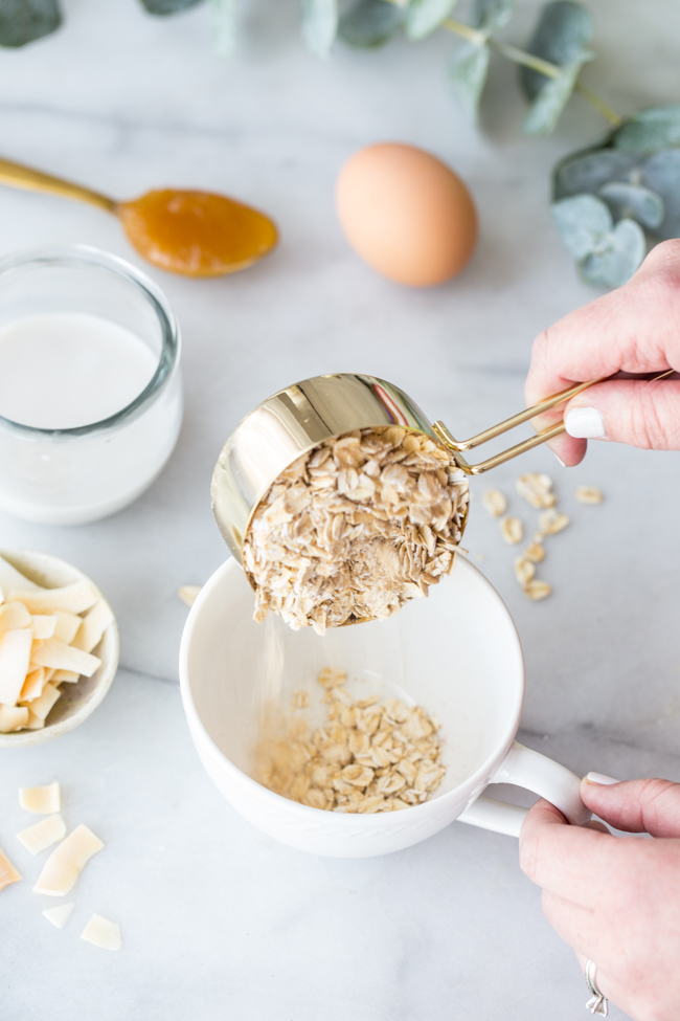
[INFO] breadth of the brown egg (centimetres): 4.5
